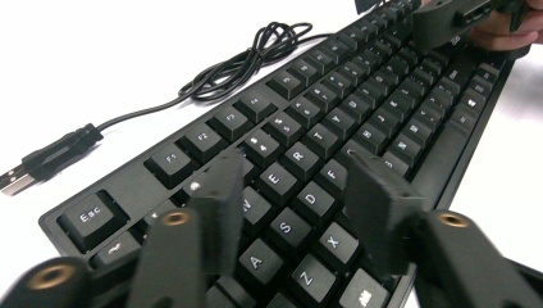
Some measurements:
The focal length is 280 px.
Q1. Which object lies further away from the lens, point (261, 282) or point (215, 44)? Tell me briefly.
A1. The more distant is point (215, 44).

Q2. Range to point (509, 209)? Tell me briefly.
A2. Maybe 0.16 m.

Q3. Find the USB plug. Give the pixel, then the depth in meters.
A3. (17, 175), 0.13 m

